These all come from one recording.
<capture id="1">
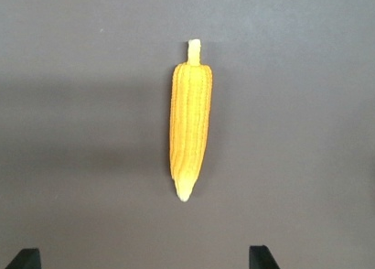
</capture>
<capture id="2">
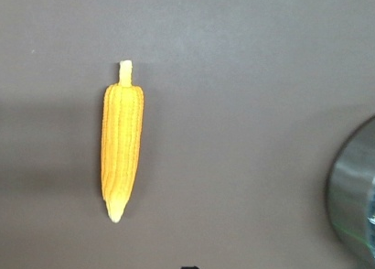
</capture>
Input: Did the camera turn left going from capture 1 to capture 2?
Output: no
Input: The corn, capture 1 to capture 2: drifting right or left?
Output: left
